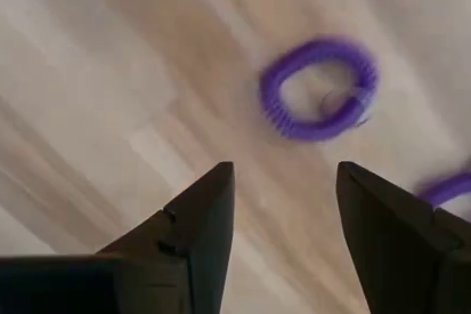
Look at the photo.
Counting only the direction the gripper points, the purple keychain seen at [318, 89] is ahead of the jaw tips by 0.080 meters.
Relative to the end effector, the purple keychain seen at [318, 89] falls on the right.
